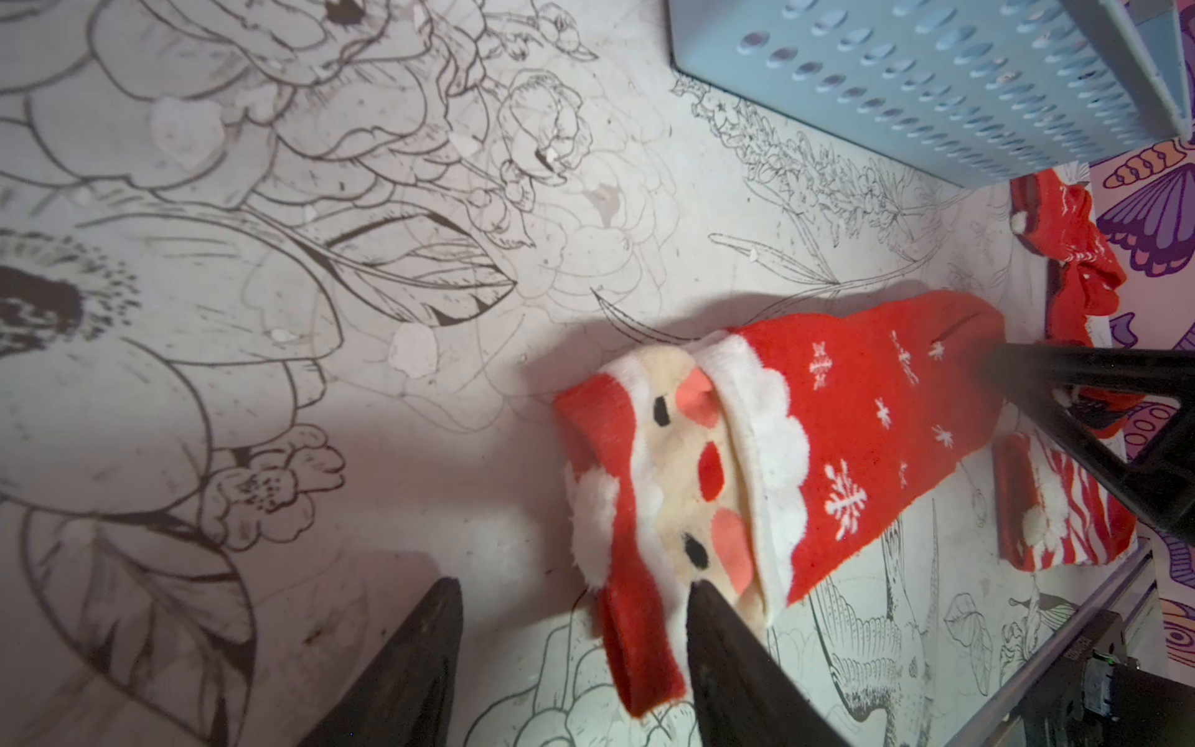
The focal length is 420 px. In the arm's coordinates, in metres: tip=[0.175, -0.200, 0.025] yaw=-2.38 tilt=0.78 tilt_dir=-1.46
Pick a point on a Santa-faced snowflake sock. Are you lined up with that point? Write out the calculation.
Santa-faced snowflake sock: at (856, 403)
Spot straight below the gripper: (544, 579)
Gap right in the image ≈ 0.113 m
Gap up in the image ≈ 0.044 m
Image right, in the arm's axes = (cos(yaw), sin(yaw)) = (cos(-2.38), sin(-2.38)) = (-0.724, -0.690)
Image up, in the arm's axes = (-sin(yaw), cos(yaw)) = (0.690, -0.724)
Move = gap right × image right + gap up × image up = 0.113 × (-0.724, -0.690) + 0.044 × (0.690, -0.724) = (-0.051, -0.110) m
New position = tip + move = (0.175, -0.200) + (-0.051, -0.110) = (0.124, -0.310) m
Distance to move = √((-0.051)² + (-0.110)²) = 0.121 m
Lined up (within 0.02 m)? 0.121 ≥ 0.02, so no
